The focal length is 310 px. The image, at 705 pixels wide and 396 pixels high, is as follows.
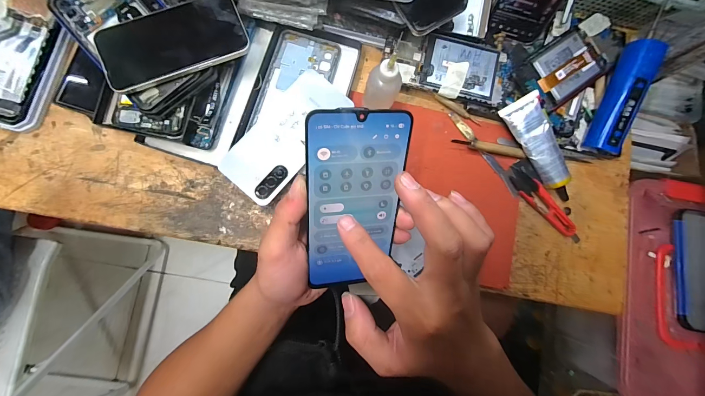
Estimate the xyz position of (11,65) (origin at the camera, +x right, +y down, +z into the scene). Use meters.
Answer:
(-0.372, -0.145, 0.336)

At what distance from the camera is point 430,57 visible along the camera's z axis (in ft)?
1.220

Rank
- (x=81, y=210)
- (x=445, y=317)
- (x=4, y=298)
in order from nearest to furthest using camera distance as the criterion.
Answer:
(x=445, y=317) → (x=81, y=210) → (x=4, y=298)

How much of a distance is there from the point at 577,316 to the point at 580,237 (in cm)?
20.6

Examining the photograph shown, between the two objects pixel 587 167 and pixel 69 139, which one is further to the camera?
pixel 587 167

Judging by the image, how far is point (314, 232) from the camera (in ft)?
0.789

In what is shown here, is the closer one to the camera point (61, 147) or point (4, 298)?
point (61, 147)

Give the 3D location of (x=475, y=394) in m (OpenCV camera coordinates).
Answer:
(0.098, 0.155, 0.243)

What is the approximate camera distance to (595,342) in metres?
0.461

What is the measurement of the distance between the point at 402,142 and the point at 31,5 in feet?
1.452

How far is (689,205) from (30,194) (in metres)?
0.812

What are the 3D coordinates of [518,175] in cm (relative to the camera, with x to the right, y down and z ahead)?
(20.4, -2.8, 37.7)

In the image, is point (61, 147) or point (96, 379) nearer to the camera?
point (61, 147)

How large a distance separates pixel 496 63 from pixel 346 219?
0.296m

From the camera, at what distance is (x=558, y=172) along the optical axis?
36.7 centimetres

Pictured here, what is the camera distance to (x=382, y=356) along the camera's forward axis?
21.7cm

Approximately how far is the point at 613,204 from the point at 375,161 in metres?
0.358

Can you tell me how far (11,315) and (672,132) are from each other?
1.171 m

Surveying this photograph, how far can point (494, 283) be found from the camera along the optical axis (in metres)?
0.364

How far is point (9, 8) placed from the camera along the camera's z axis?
337mm

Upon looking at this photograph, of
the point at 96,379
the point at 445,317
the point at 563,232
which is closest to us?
the point at 445,317

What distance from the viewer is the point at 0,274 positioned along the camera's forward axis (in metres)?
0.518

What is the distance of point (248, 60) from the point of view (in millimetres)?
376
